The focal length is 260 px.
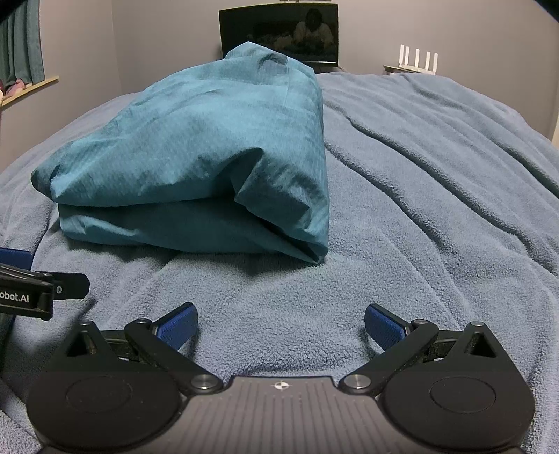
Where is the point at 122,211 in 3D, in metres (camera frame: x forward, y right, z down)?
(0.199, -0.142, -0.029)

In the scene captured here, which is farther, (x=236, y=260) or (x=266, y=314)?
(x=236, y=260)

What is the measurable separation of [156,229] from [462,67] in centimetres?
203.8

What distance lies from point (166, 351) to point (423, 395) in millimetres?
73

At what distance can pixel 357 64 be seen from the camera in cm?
136.1

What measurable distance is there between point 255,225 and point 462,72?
1.984 metres

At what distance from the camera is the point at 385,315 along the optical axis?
109 millimetres

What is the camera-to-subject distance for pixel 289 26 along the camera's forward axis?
1.170 meters

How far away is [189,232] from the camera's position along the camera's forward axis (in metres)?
0.192

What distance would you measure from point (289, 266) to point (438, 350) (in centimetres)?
12.7

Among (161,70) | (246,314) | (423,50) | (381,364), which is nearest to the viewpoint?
(381,364)

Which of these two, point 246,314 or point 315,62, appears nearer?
point 246,314

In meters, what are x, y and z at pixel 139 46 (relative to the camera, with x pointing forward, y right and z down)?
(1.417, -1.169, -1.617)

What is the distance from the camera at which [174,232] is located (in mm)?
193

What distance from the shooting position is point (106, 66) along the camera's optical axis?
1324 millimetres

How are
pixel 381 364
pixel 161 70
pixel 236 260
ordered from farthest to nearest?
1. pixel 161 70
2. pixel 236 260
3. pixel 381 364

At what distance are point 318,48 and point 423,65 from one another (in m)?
0.728

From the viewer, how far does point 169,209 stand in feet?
0.617

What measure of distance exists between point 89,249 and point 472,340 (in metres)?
0.305

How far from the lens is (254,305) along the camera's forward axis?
170mm

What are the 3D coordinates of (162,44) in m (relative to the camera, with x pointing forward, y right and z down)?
(1.420, -0.938, -1.562)

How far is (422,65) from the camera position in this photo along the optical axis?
1.234 m

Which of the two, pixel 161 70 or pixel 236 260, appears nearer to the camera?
pixel 236 260
